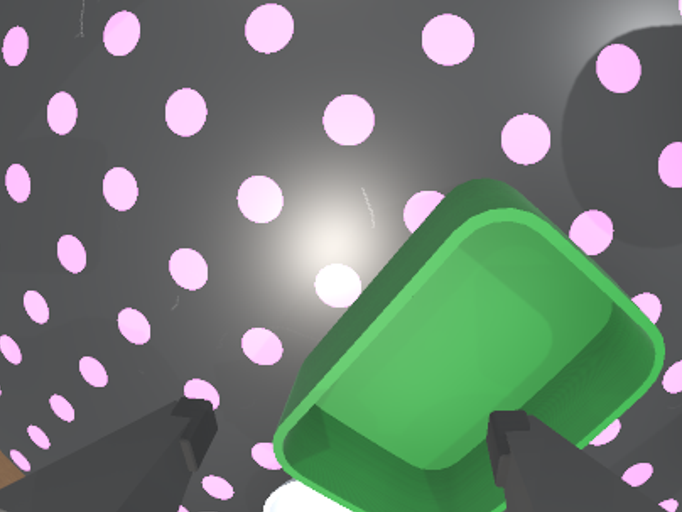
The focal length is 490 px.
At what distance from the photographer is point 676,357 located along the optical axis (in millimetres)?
184

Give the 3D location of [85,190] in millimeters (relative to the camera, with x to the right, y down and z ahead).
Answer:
(-117, -29, 200)

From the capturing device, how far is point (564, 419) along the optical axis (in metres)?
0.17

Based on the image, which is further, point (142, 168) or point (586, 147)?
point (142, 168)

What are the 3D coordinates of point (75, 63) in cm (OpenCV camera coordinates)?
(-11.9, -8.2, 18.1)

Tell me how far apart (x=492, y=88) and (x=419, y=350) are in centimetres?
10.8

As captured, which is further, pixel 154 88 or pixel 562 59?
pixel 154 88

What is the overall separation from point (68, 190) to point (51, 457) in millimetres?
188

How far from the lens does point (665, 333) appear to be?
0.18 m

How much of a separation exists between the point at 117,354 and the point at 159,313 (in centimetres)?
4.0

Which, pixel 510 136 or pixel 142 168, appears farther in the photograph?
pixel 142 168

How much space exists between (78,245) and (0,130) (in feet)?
0.24

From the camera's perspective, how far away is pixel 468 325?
0.19m

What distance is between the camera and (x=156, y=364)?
225 millimetres

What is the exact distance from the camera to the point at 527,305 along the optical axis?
184 millimetres

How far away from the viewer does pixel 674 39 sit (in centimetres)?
14.2

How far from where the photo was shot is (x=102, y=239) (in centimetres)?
20.7
